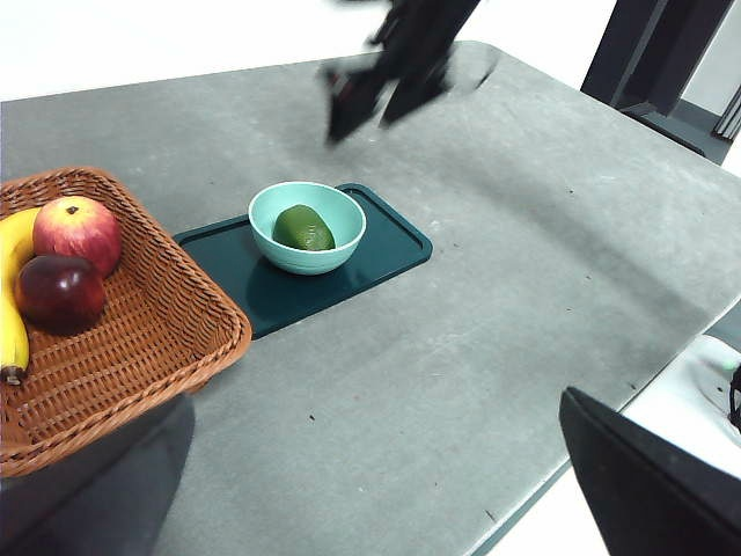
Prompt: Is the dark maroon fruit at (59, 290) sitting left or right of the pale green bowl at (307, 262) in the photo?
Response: left

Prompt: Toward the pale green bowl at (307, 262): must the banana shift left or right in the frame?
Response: right

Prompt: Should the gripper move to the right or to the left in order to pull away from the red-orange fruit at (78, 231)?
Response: right

